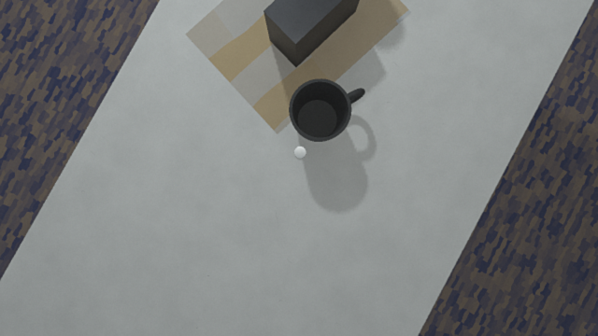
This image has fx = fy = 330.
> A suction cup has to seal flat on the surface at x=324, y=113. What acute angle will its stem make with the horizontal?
90 deg
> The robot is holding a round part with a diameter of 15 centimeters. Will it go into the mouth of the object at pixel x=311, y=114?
no
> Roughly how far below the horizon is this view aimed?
88 deg
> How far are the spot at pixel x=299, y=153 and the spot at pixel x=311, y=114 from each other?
6 centimeters
